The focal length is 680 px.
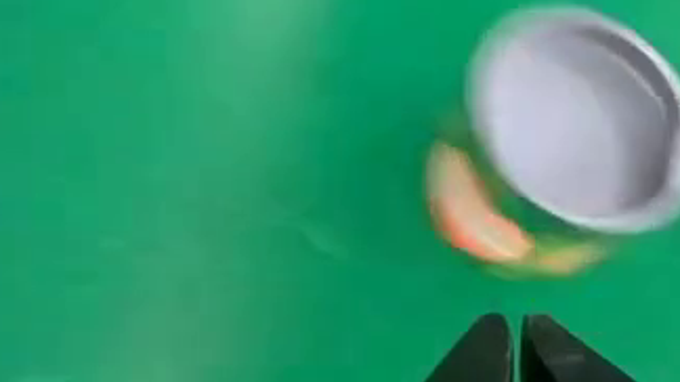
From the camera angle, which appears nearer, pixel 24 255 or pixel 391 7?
pixel 24 255

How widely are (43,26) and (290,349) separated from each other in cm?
11.9

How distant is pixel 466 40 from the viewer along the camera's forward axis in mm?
241

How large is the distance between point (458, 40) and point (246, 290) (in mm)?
113

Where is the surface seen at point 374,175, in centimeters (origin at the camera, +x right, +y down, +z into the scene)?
(1.1, -0.5, 21.6)

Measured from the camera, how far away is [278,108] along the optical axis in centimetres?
22.0

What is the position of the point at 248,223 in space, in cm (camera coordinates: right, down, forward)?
(-2.5, 1.0, 20.4)

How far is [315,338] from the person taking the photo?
0.636ft

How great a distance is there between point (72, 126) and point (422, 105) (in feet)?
0.339

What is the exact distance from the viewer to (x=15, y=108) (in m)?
0.209

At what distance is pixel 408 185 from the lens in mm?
215

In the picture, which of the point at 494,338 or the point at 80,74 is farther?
the point at 80,74

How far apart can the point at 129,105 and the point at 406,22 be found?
9.3 cm

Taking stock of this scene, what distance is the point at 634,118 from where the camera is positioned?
173 millimetres

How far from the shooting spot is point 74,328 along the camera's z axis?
18.8 cm

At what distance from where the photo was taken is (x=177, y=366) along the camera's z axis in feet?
0.612

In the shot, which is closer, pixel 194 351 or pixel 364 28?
pixel 194 351
